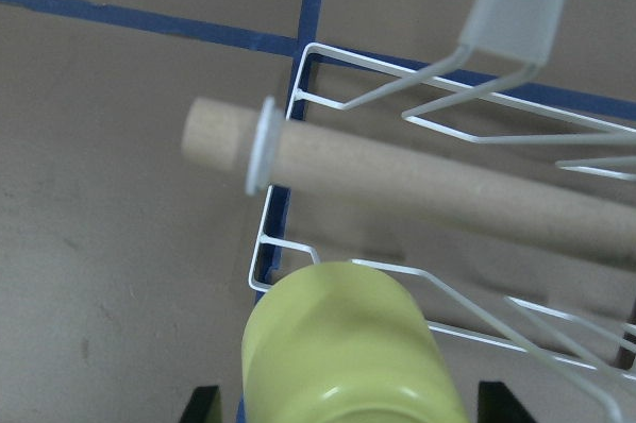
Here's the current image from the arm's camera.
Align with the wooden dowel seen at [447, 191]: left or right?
right
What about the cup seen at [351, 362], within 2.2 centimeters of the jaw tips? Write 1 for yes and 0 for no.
0
